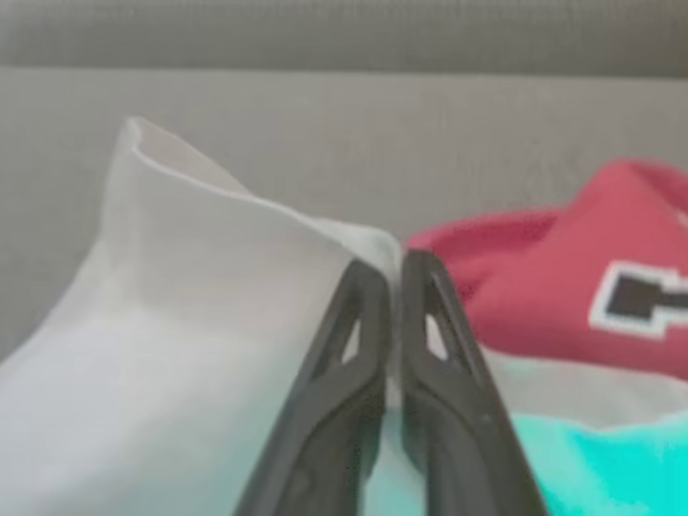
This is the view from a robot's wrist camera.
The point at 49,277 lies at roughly 23 cm from the camera.
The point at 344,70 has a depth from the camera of 47 cm.
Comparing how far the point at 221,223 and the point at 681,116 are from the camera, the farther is the point at 681,116.
